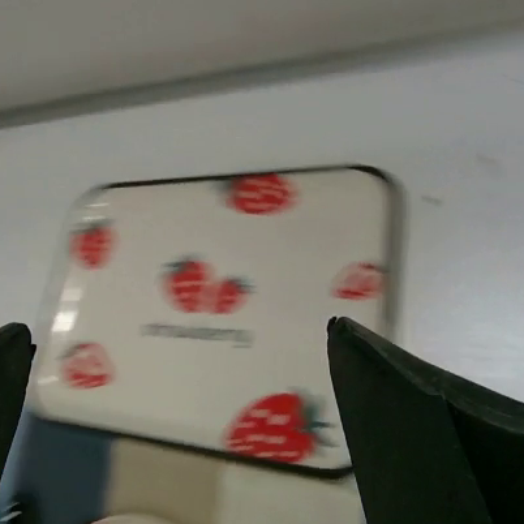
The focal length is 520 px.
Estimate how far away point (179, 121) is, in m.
0.60
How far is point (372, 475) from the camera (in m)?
0.11
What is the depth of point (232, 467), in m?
0.41
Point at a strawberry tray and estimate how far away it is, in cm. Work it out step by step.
Location: (181, 338)
Edges: (190, 446), (246, 174)
Span in the image = √((246 − 190)² + (446 − 174)²) = 278 px
Actual span ≈ 26.3 cm
Distance from the camera = focal length × actual span / span in the image = 520 × 26.3 / 278 = 49.2 cm
